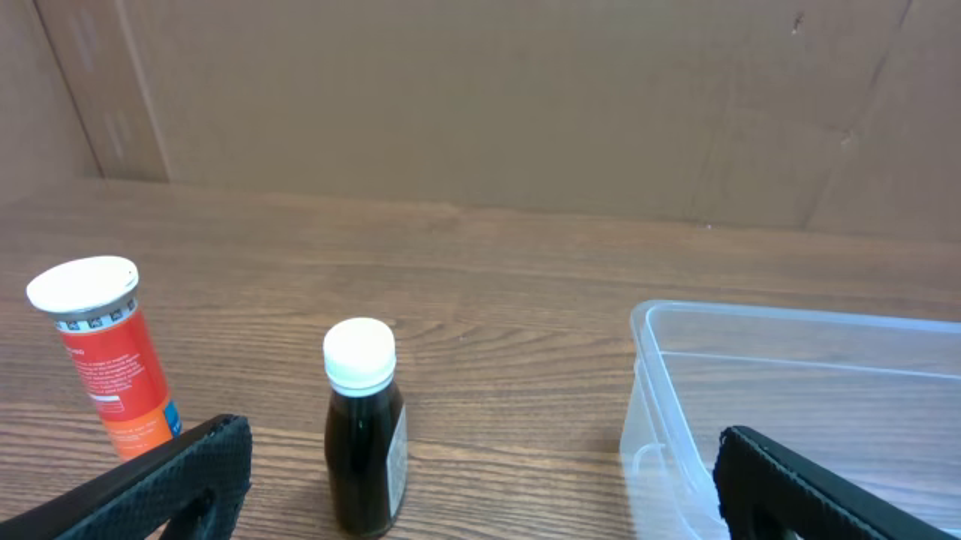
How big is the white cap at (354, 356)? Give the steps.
True size ~ 2.9 cm
Edge pixels: (324, 360), (394, 353)
Apparent size = sqrt((394 - 324)**2 + (360 - 353)**2) = 70 px
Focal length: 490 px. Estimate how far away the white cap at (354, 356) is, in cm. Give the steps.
Depth = focal length * true size / apparent size = 490 * 2.9 / 70 = 20.3 cm
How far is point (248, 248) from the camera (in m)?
0.493
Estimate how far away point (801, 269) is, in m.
0.524
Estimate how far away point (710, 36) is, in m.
0.499
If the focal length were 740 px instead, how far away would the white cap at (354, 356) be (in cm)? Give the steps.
Depth = focal length * true size / apparent size = 740 * 2.9 / 70 = 30.7 cm
